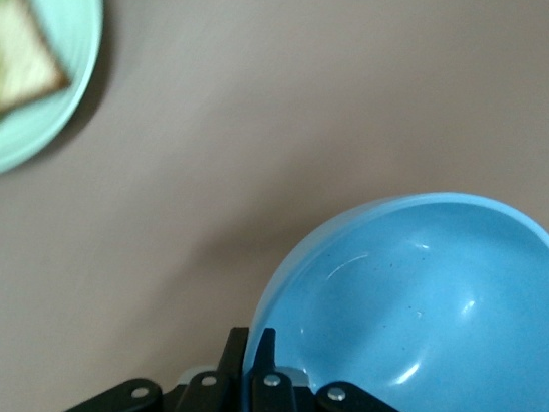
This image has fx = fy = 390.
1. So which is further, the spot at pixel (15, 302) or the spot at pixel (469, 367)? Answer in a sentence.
Of the spot at pixel (15, 302) and the spot at pixel (469, 367), the camera is farther from the spot at pixel (15, 302).
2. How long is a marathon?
About 42.2 km
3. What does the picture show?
A black gripper is at the edge of a shiny blue bowl on a plain surface, with part of a slice of bread on a pale green plate in the corner.
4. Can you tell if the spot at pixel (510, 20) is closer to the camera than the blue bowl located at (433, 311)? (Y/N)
N
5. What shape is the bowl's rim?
Round
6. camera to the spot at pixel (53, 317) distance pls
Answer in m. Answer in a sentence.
The distance between the lens and the spot at pixel (53, 317) is 0.274 m.
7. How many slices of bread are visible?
There is one slice of bread, partly in view.
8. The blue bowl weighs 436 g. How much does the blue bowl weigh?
436 g
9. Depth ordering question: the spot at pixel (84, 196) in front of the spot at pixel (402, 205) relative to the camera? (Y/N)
N
